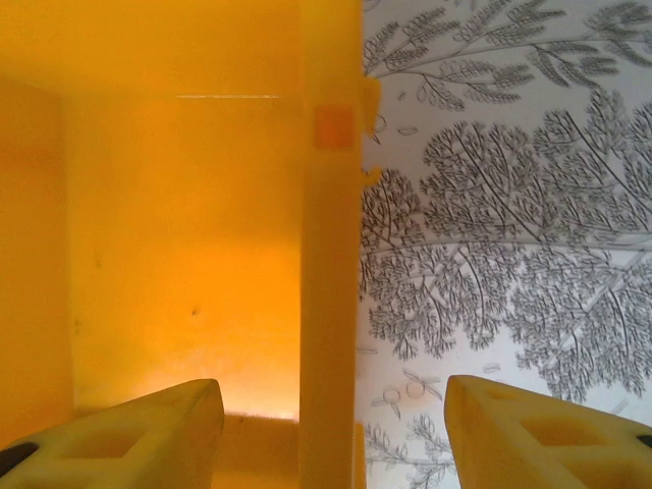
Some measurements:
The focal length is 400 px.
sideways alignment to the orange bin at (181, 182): left 54 millimeters
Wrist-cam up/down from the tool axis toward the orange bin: up
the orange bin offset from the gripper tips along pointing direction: 70 millimeters
